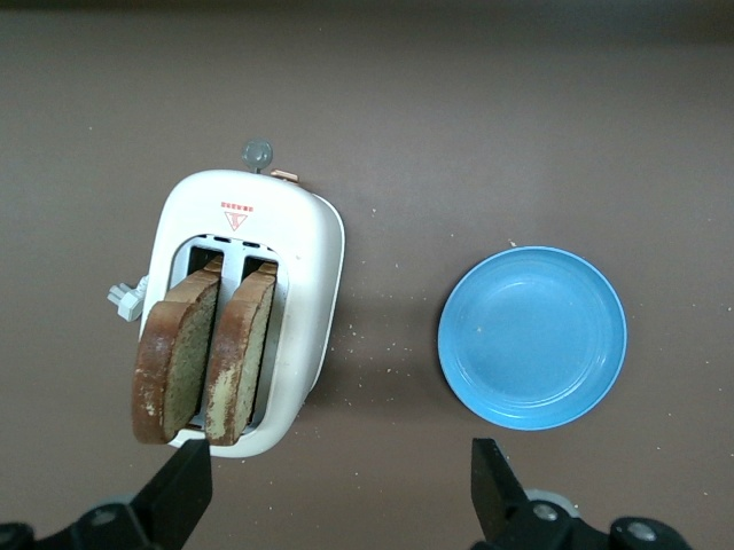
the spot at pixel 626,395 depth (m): 0.496
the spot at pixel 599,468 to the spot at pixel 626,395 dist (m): 0.089
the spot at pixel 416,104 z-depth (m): 0.471
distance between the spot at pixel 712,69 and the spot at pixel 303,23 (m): 0.434
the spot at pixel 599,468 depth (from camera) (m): 0.503
